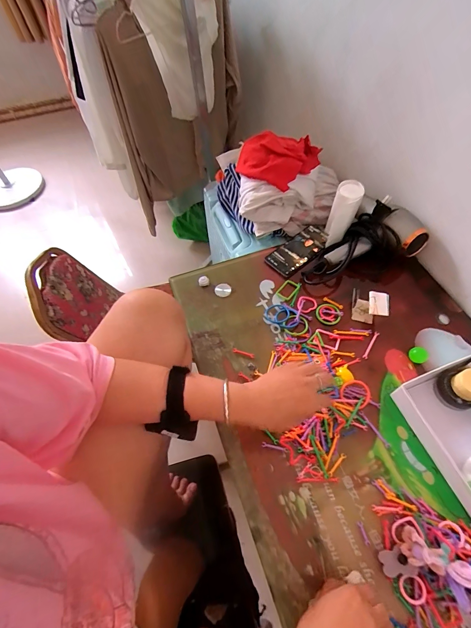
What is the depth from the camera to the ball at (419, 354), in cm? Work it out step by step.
Edges: (408, 355), (428, 355)
Real size across the line of sight ≈ 3.8 cm
Size in pixels = 428 - 408 = 20 px
Focal length ≈ 300 px
Distance from the camera = focal length · real size / size in pixels = 300 · 3.8 / 20 = 57.0 cm
